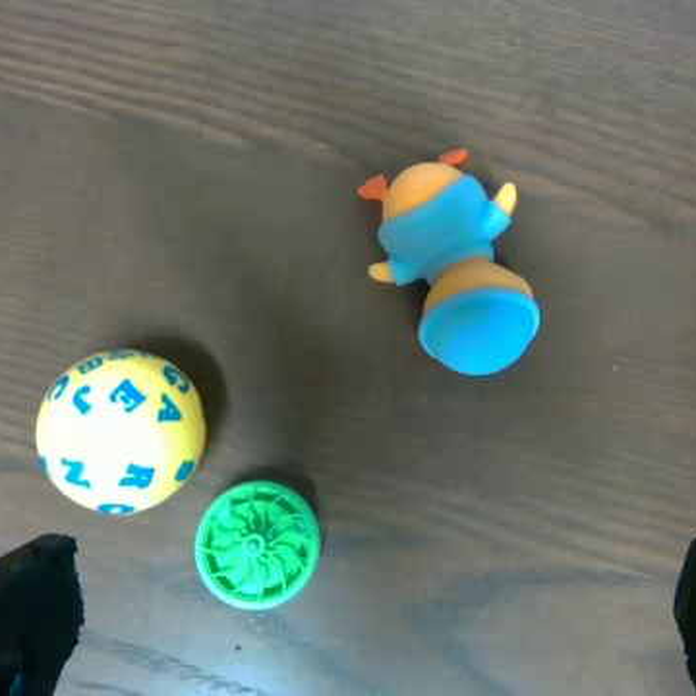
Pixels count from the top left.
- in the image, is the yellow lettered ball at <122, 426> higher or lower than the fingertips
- In the image, the yellow lettered ball at <122, 426> appears higher than the fingertips.
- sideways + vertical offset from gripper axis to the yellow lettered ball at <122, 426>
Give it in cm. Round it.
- The alignment correction needed for the yellow lettered ball at <122, 426> in gripper coordinates is 9 centimetres left and 6 centimetres down.
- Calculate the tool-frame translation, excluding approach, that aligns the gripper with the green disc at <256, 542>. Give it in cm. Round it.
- The alignment correction needed for the green disc at <256, 542> in gripper coordinates is 5 centimetres left and 11 centimetres down.
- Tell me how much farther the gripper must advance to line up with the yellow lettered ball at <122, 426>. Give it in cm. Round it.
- Depth-wise, along the approach, the yellow lettered ball at <122, 426> lies in front of the fingers by 13 centimetres.
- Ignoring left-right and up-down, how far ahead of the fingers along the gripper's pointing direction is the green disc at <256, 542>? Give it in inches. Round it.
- The green disc at <256, 542> lies ahead of the gripper tips, along the gripper axis, by 5 inches.
